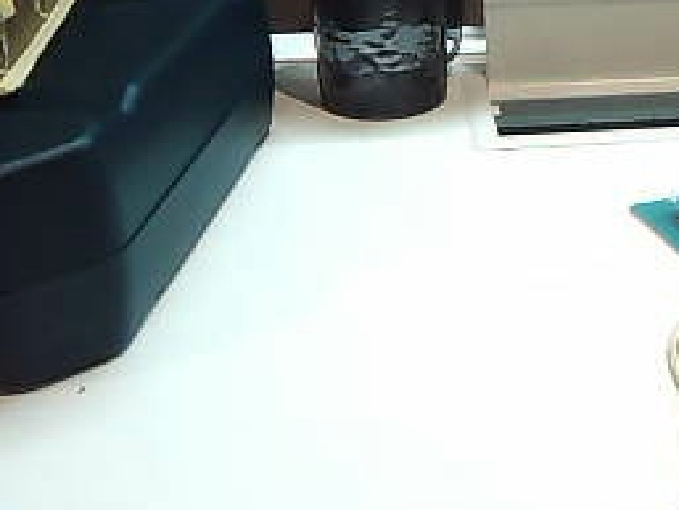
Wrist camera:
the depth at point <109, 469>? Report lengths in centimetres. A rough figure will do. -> Depth: 42 centimetres.
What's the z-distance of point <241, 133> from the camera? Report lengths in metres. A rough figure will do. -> Roughly 0.60 metres.
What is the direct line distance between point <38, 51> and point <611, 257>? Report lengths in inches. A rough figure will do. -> It comes to 10 inches.
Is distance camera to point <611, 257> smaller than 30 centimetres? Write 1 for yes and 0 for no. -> 0
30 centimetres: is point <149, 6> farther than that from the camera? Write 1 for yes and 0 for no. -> 1
